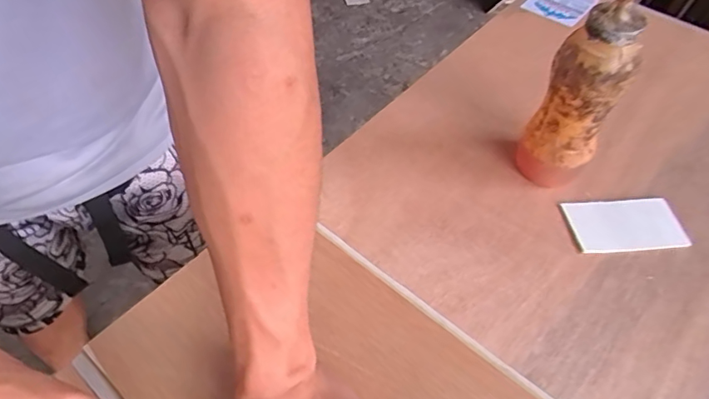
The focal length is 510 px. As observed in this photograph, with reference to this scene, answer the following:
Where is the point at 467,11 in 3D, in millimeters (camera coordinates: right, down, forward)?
(471, -790, 2129)

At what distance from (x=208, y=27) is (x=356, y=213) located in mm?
287

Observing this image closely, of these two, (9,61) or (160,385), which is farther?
(160,385)

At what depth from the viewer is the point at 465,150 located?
1.713 ft

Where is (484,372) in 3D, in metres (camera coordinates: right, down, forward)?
(0.091, 0.122, 0.370)

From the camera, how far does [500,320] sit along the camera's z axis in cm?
40.2

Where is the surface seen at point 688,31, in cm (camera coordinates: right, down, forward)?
(41.8, -21.2, 65.3)

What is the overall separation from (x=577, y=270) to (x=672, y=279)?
0.239ft

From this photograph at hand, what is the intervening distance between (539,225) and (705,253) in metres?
0.13

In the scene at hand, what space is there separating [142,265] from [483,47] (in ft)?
1.59

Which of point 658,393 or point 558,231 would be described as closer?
point 658,393

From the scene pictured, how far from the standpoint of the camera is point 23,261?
503mm

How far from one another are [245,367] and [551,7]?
2.041 feet

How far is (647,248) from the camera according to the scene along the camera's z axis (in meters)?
0.45

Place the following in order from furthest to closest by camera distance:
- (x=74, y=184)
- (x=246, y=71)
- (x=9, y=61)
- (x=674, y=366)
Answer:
(x=74, y=184) → (x=674, y=366) → (x=9, y=61) → (x=246, y=71)

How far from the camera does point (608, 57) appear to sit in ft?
1.23

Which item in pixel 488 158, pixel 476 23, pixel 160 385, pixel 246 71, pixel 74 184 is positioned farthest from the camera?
pixel 476 23

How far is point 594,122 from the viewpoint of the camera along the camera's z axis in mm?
420

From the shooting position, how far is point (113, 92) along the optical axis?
0.36 meters

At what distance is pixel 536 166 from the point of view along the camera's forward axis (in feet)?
1.56

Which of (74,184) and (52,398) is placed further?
(74,184)

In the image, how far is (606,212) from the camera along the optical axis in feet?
1.53

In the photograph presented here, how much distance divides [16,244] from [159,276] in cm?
19.1
